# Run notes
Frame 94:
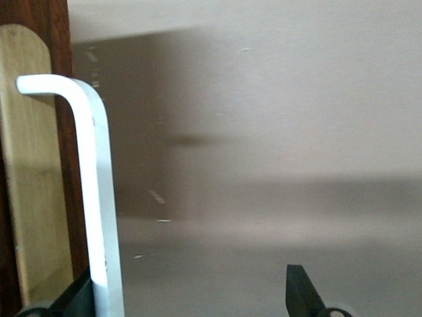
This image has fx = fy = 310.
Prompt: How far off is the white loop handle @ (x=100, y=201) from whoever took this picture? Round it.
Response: Roughly 5 in

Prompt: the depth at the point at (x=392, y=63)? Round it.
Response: Roughly 9 in

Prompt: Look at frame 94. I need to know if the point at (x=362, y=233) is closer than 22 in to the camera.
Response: Yep

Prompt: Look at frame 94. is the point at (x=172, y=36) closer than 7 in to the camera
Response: Nope

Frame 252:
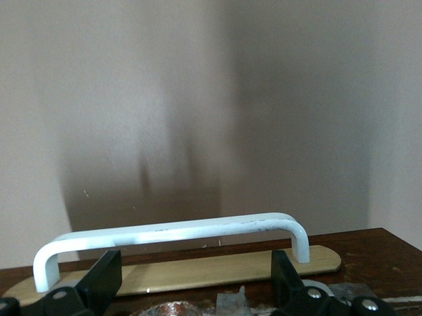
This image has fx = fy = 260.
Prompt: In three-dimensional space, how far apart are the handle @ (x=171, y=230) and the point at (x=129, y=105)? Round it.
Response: Roughly 7 in

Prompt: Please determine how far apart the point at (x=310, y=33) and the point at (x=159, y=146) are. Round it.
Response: Roughly 8 in

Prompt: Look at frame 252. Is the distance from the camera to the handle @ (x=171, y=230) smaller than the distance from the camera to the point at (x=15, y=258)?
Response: Yep

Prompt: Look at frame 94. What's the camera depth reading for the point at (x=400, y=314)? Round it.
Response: Roughly 10 in

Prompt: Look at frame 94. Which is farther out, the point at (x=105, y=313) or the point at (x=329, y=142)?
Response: The point at (x=329, y=142)

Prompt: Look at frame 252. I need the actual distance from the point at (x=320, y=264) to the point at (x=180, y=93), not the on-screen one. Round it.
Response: Roughly 8 in

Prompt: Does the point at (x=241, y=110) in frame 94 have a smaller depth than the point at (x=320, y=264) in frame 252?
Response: Nope

